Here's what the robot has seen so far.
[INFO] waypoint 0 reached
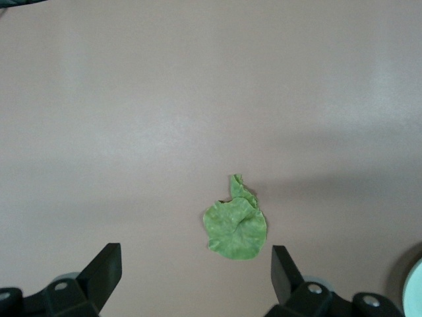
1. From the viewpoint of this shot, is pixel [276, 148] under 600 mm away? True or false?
true
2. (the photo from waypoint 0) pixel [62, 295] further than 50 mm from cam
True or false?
true
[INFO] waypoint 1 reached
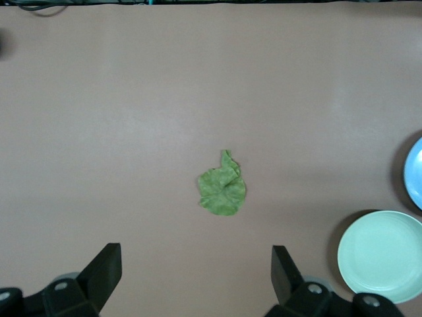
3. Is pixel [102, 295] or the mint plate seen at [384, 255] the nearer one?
Pixel [102, 295], it seems.
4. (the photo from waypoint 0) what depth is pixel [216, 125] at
421 mm.
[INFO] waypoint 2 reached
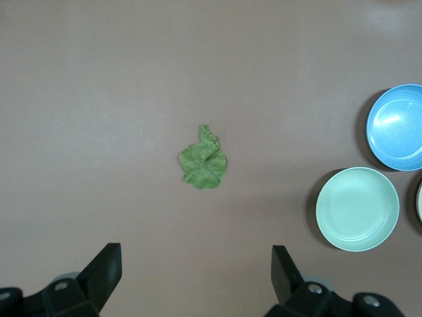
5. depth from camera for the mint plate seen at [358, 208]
Around 605 mm.
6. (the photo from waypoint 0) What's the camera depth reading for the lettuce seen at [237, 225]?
Its depth is about 421 mm.
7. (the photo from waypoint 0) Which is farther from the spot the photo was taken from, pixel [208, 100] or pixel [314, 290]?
Pixel [208, 100], I'd say.
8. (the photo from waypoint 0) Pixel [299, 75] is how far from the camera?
Looks like 399 mm.
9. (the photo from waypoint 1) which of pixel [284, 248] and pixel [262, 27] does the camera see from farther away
Pixel [262, 27] lies farther out.
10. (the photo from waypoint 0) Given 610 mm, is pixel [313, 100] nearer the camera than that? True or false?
true
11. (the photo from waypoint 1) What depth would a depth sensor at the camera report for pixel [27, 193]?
The depth is 607 mm.
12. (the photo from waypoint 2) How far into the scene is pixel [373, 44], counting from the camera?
About 594 mm from the camera.
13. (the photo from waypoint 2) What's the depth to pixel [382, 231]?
Roughly 600 mm.
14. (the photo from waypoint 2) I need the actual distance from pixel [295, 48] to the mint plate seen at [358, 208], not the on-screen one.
I get 402 mm.
